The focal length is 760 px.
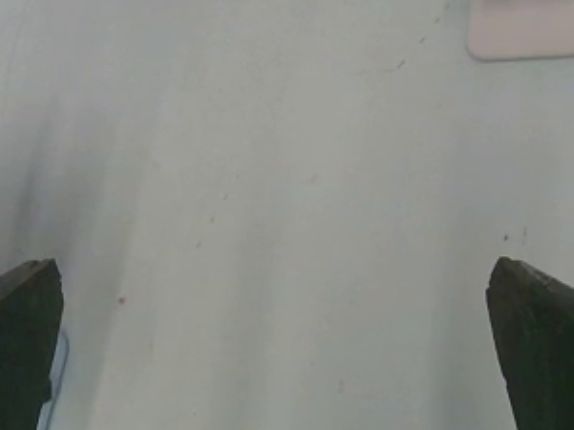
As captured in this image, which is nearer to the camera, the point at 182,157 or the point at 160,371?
the point at 160,371

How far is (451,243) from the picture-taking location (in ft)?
1.26

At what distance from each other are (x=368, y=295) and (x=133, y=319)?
0.14 m

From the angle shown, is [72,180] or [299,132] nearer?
[299,132]

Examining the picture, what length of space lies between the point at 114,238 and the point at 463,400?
0.748 ft

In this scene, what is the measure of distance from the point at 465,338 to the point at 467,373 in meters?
0.02

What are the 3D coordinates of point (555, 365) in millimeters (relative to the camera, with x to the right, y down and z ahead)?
(41, 23, 116)

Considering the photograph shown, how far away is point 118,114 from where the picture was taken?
501mm

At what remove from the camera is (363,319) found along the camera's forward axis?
0.39 metres

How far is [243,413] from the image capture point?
39.0 cm

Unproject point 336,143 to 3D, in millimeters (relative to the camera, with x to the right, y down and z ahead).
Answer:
(28, -41, 432)

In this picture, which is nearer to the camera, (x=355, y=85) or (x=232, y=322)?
(x=232, y=322)

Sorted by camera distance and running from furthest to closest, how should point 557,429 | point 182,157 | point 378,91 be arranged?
point 182,157 → point 378,91 → point 557,429

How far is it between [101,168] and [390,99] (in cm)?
19.2

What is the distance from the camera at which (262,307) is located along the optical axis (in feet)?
1.34

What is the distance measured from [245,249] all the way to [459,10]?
18.7cm

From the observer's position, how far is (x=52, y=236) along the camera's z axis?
1.575 feet

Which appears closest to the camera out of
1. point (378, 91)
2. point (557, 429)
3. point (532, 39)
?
point (557, 429)

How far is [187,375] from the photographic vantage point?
41.0cm

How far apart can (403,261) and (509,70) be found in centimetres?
12.2

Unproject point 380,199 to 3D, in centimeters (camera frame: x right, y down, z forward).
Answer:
(5.0, -0.9, 40.9)

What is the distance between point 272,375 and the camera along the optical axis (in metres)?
0.39

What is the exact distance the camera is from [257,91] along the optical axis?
467 mm
